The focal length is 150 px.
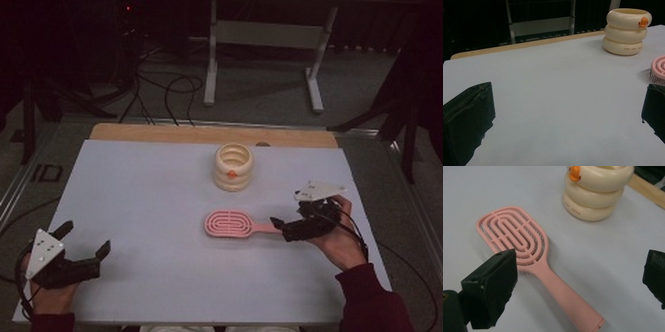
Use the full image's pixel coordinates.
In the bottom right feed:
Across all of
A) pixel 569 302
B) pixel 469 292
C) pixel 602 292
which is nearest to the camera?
pixel 469 292

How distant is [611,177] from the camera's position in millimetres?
198

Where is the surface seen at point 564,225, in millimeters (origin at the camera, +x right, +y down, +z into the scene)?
(20, -41, 267)

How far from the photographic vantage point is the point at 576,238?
0.836 ft

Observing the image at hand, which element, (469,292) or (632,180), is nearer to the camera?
(469,292)

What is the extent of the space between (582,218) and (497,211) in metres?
0.140

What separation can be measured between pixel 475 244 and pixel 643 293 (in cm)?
26.3

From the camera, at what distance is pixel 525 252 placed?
0.668 feet

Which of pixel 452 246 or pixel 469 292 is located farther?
pixel 452 246

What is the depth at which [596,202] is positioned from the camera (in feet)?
0.761

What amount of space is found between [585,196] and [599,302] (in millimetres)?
157

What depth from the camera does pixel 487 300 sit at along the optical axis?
0.211 feet

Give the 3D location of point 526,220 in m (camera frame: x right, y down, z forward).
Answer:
(-0.040, -0.043, 0.230)

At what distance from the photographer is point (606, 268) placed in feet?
0.753

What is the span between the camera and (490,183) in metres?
0.310

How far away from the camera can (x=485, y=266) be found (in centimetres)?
7.4

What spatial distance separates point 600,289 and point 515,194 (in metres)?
0.234
